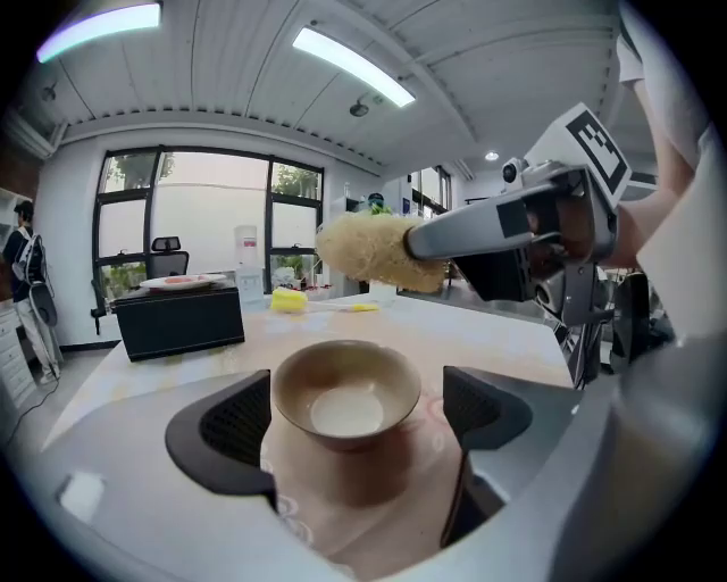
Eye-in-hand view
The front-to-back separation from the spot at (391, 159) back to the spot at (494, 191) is 3.0 m.
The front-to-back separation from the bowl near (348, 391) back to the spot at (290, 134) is 1.8 m.
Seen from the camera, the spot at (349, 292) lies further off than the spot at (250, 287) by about 0.8 m.
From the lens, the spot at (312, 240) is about 3.0 m away.
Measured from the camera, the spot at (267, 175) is 2.2 m away.
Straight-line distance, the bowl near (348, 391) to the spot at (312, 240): 3.1 m.
